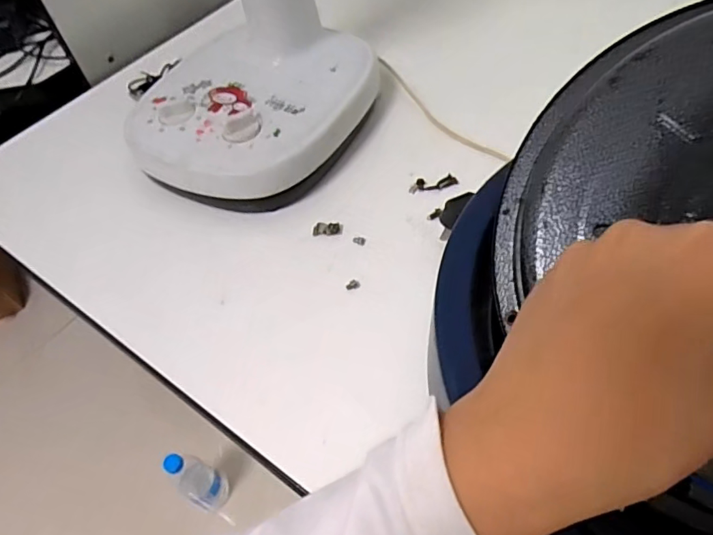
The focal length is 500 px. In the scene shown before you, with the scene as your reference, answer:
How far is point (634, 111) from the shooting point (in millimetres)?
234

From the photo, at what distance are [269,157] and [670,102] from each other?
25.3 cm

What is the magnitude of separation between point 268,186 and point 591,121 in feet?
0.72

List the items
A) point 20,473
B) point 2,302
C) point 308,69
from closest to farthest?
point 308,69 → point 2,302 → point 20,473

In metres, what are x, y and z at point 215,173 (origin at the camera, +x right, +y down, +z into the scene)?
(-0.103, -0.069, 0.364)

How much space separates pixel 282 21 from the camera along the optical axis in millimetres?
417

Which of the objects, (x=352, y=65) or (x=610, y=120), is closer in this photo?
(x=610, y=120)

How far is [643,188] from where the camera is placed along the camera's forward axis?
0.756ft

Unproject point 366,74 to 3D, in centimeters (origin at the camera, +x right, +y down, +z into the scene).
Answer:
(0.8, -16.9, 43.4)

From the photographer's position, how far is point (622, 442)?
12.8cm

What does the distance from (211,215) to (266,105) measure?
0.10 m

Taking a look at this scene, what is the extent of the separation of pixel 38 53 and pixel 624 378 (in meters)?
0.66

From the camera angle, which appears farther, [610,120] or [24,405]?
[24,405]

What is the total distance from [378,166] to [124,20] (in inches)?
15.25

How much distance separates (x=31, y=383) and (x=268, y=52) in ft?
3.79

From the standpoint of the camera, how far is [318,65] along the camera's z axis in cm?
43.1

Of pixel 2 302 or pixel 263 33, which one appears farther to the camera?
pixel 2 302

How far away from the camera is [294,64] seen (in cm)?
43.2

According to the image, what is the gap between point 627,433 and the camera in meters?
0.13

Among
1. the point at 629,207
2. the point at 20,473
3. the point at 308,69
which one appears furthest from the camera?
the point at 20,473

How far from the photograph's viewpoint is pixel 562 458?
0.13 metres

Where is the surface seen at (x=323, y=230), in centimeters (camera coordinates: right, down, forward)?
(-2.5, -2.8, 38.4)

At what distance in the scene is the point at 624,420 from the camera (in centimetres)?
12.9
